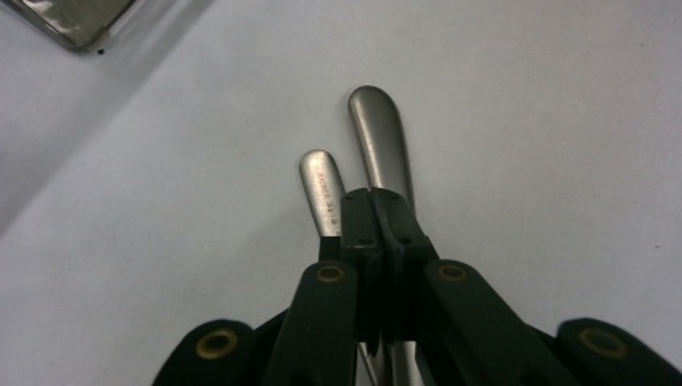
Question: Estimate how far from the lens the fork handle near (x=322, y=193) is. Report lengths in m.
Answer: 0.123 m, roughly.

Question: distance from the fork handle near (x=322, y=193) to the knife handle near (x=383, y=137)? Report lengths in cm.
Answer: Looks like 2.9 cm.

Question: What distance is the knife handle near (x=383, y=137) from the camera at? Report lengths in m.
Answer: Approximately 0.121 m.

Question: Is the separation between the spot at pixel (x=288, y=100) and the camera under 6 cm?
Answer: no

